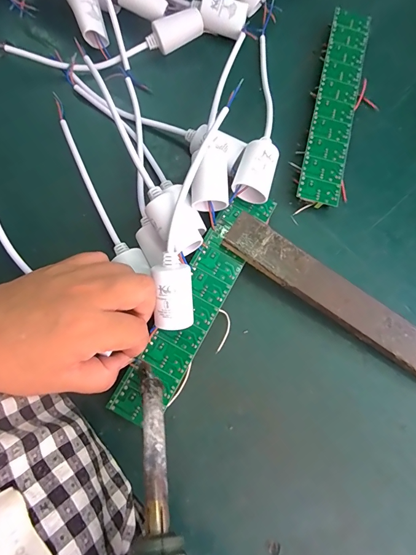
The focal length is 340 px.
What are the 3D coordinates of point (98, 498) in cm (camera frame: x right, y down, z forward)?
(-6.6, 13.3, 20.9)

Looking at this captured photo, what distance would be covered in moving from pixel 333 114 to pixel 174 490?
13.28 inches

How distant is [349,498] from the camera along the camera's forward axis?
25.7cm

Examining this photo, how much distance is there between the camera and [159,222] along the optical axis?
24.3cm

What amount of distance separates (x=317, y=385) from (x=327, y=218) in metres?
0.142

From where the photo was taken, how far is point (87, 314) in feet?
0.657

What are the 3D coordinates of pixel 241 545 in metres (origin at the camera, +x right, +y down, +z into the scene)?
(0.024, 0.193, 0.249)

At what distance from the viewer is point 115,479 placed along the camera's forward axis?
236 millimetres

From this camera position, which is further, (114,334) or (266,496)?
(266,496)

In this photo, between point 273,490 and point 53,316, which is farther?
point 273,490

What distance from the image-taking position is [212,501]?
255 mm

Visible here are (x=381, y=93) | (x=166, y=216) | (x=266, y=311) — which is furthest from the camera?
(x=381, y=93)

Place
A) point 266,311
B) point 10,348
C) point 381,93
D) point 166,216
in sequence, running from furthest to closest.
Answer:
1. point 381,93
2. point 266,311
3. point 166,216
4. point 10,348

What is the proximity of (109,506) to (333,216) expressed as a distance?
277 millimetres

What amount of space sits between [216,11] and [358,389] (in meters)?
0.355

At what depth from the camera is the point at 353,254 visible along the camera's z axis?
296mm

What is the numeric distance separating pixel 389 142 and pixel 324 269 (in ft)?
0.493

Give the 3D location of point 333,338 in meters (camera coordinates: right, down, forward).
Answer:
(0.103, 0.050, 0.280)

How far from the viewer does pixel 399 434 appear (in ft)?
0.878

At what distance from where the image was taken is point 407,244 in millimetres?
299

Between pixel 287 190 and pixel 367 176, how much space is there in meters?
0.075

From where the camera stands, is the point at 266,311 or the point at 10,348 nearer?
the point at 10,348

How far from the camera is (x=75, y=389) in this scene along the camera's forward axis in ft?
0.722
